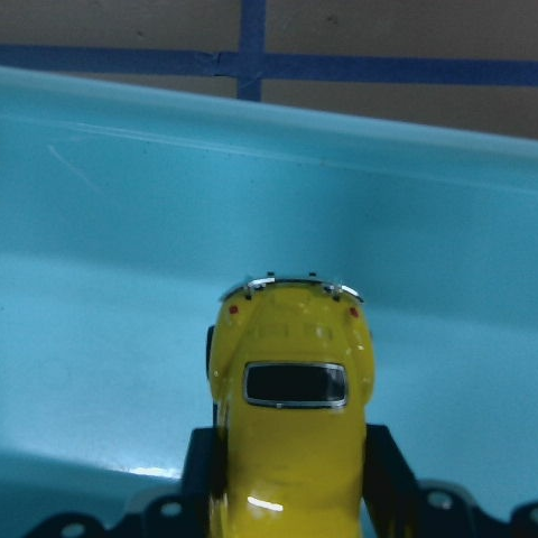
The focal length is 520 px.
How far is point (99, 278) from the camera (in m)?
0.230
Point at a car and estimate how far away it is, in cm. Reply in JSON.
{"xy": [288, 353], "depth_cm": 13.6}
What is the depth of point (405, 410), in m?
0.237
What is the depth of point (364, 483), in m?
0.147
